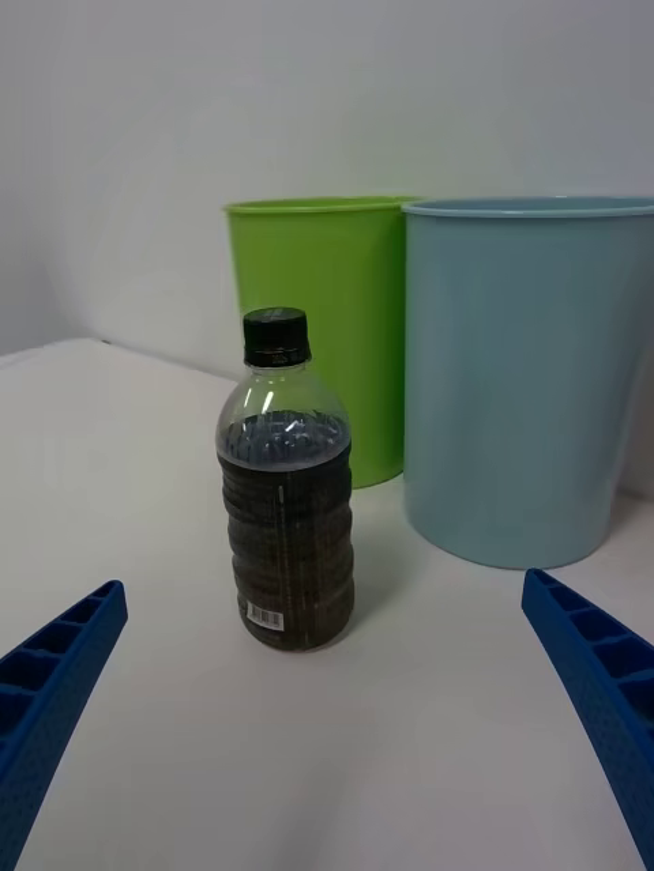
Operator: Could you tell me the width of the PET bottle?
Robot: 2.5 in
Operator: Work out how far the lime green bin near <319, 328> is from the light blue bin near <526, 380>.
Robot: 5.9 in
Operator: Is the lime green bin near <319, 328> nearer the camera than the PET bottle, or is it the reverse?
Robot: The PET bottle
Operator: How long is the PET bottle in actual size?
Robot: 7.2 in
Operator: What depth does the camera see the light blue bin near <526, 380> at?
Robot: 11.5 in
